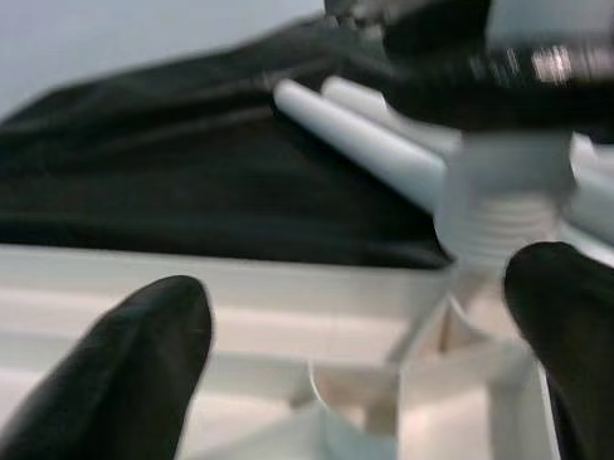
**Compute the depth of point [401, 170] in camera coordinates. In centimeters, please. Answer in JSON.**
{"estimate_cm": 27.1}

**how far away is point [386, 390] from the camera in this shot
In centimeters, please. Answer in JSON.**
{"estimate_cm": 18.4}

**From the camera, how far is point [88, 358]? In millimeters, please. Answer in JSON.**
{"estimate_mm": 68}

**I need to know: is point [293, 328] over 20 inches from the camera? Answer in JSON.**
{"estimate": false}

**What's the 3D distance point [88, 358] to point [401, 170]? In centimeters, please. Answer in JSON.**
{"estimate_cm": 22.4}

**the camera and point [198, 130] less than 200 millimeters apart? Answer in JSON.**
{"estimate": false}

